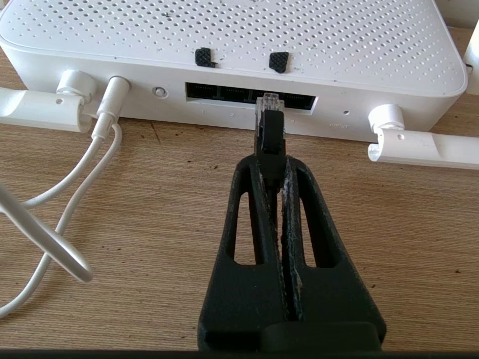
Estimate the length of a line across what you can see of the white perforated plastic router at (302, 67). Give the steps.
Real span ≈ 18.9 cm
Edge pixels: (14, 67), (465, 67)
Span in the image = 465 - 14 = 451 px
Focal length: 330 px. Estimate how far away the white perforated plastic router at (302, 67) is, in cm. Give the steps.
Depth = focal length · real span / span in the image = 330 · 18.9 / 451 = 13.8 cm
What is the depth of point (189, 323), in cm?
11.2
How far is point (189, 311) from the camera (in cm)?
11.4
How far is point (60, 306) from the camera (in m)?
0.111
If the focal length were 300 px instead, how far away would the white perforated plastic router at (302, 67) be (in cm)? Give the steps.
Depth = focal length · real span / span in the image = 300 · 18.9 / 451 = 12.6 cm
